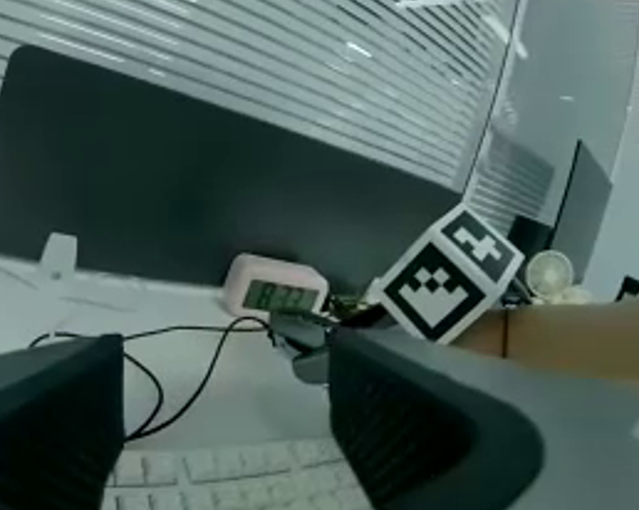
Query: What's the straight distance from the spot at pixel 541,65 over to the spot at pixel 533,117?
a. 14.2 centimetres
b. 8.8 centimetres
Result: a. 14.2 centimetres
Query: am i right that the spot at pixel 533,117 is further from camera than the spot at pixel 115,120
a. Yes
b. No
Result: a. Yes
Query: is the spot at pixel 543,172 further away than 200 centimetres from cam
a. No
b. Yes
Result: a. No
